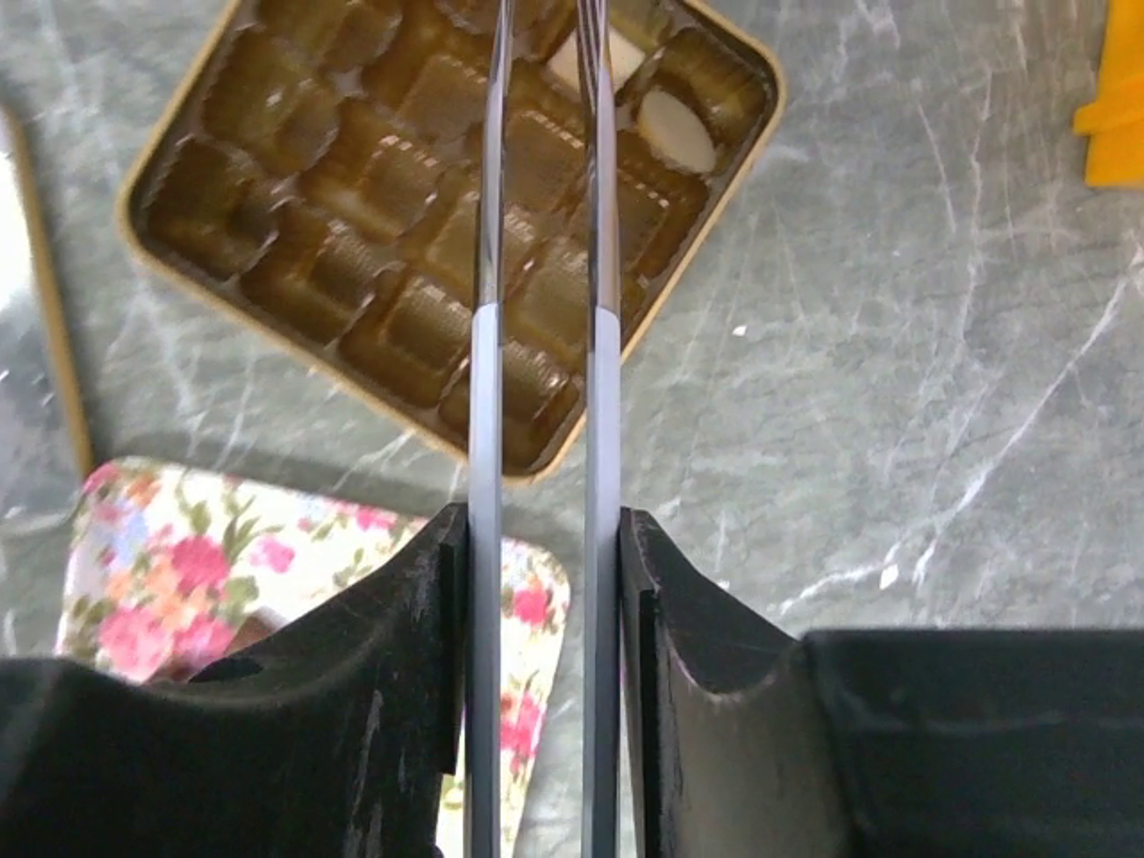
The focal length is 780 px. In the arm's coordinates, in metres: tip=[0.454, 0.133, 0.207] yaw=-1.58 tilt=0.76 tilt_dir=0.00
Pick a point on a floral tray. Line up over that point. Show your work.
Floral tray: at (211, 553)
Going straight down, the gripper lands at: (570, 432)
Error right in the image ≈ -0.160 m
Error up in the image ≈ -0.060 m
Image right, in the arm's axes = (cos(yaw), sin(yaw)) = (cos(-1.58), sin(-1.58)) = (-0.009, -1.000)
Image up, in the arm's axes = (-sin(yaw), cos(yaw)) = (1.000, -0.009)
Move = error right · image right + error up · image up = -0.160 · (-0.009, -1.000) + (-0.060) · (1.000, -0.009) = (-0.059, 0.161) m
New position = tip + move = (0.454, 0.133) + (-0.059, 0.161) = (0.395, 0.294) m
Length of the move = √((-0.059)² + 0.161²) = 0.171 m
Lined up already (within 0.02 m)? 0.171 ≥ 0.02, so no
